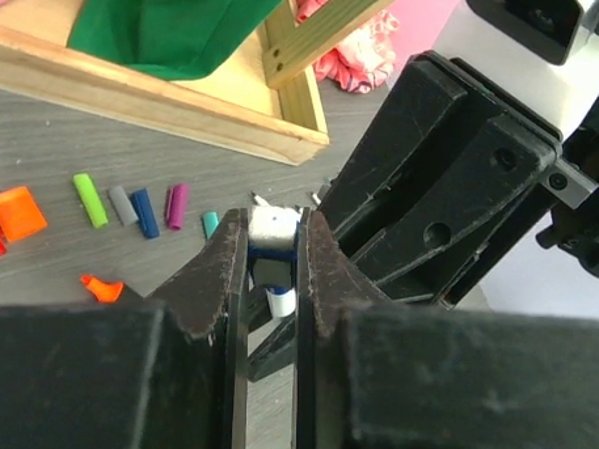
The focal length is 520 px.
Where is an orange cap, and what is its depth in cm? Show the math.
Location: (106, 291)
Edges: (83, 286), (121, 294)
Size in the image = sqrt((121 - 83)^2 + (294 - 286)^2) = 39 px
Physical size ≈ 2.6 cm
Depth = focal length * physical size / size in the image = 520 * 2.6 / 39 = 34.7 cm
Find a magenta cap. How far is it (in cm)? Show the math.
Location: (178, 193)
Edges: (172, 228), (179, 184)
Size in the image = sqrt((179 - 172)^2 + (228 - 184)^2) = 45 px
Physical size ≈ 3.9 cm
Depth = focal length * physical size / size in the image = 520 * 3.9 / 45 = 45.1 cm
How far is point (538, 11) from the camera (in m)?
0.15
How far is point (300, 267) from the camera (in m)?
0.10
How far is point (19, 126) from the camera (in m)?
0.38
